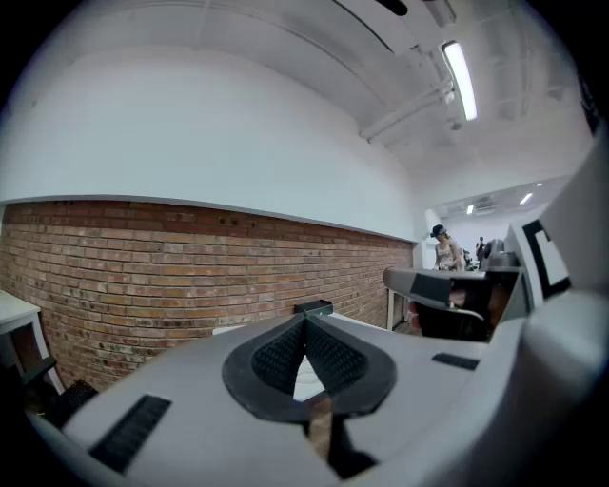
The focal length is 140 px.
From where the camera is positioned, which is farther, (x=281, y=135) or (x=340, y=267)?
(x=340, y=267)

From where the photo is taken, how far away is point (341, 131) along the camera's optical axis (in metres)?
1.370

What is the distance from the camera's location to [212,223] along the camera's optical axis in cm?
76.0

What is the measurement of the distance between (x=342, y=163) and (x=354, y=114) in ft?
3.844

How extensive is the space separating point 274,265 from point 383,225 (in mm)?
1358

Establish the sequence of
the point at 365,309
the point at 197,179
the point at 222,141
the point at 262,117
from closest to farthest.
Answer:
1. the point at 197,179
2. the point at 222,141
3. the point at 262,117
4. the point at 365,309

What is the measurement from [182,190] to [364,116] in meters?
2.425

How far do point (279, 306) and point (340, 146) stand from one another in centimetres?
159.5

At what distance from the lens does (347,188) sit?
1.263 m

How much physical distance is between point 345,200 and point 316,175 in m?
0.352

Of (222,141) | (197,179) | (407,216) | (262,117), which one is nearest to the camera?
(197,179)

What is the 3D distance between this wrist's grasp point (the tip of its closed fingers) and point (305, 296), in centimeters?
100.3

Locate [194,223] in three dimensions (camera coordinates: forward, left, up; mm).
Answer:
(703, 634, 118)

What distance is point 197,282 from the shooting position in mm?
678

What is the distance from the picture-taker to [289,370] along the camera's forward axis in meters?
0.080

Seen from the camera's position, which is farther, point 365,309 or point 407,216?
point 407,216

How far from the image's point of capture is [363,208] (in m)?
1.363

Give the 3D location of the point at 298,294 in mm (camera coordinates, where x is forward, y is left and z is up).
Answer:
(1017, 49, -374)

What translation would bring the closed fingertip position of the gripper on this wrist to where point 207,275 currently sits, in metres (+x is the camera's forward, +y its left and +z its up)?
(0.605, 0.559, -0.128)

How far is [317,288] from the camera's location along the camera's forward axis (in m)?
1.115

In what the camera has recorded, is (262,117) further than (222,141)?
Yes

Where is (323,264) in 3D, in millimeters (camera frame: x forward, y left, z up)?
(1174, -150, -178)

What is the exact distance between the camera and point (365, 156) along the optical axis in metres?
1.591

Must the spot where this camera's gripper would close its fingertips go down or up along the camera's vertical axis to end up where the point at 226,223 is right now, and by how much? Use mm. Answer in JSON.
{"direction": "up", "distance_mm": 178}

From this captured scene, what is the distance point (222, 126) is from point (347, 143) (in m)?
1.307

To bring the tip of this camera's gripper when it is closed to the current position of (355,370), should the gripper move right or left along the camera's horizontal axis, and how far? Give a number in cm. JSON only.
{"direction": "right", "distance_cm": 1.7}

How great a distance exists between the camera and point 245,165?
0.752 meters
